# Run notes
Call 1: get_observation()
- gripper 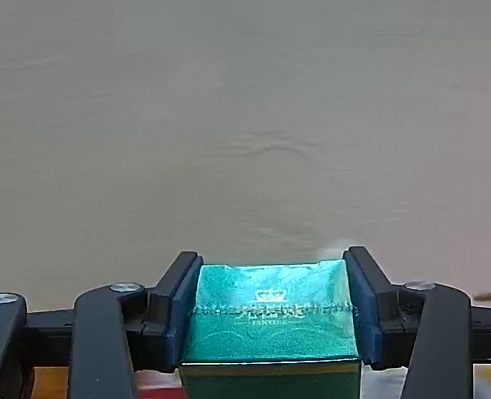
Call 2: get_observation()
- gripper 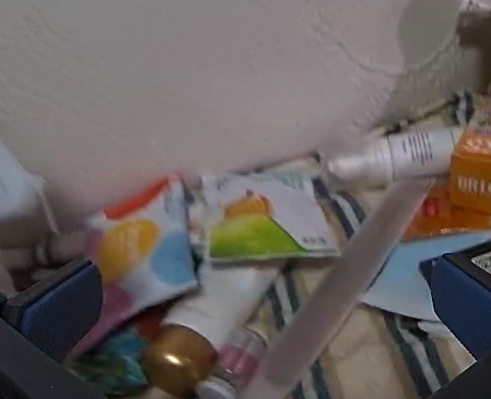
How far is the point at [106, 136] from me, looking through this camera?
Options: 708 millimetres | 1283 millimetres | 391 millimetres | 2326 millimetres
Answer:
391 millimetres
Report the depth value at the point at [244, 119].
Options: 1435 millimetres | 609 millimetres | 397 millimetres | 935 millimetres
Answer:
397 millimetres
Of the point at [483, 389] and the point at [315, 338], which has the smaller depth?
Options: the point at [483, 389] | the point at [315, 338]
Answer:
the point at [483, 389]
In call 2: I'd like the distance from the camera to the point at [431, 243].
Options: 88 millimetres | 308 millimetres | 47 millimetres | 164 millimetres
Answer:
308 millimetres
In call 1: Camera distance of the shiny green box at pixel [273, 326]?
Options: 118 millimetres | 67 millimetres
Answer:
118 millimetres
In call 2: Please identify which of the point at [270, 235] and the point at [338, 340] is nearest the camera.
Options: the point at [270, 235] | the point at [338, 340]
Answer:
the point at [338, 340]
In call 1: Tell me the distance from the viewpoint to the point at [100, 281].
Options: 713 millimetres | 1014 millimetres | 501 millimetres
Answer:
501 millimetres
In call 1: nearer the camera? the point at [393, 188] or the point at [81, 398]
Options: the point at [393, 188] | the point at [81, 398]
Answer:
the point at [81, 398]
